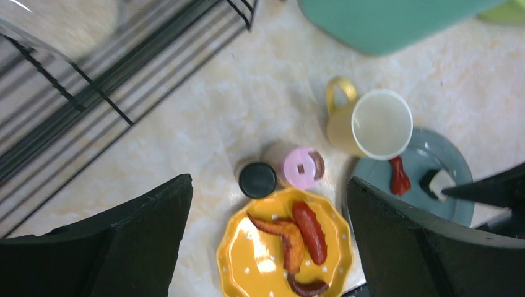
Q: Measure how far the grey-blue plate @ <431, 153> is from the gripper's fingertips. Use meters.
A: about 0.383 meters
Q: Side offset from my fingertips to the sausage @ <305, 218>? Use meters.
A: right by 0.052 meters
Q: What is the projected distance from the fingertips to the sausage @ <305, 218> along the approach direction? Use meters.
A: about 0.081 meters
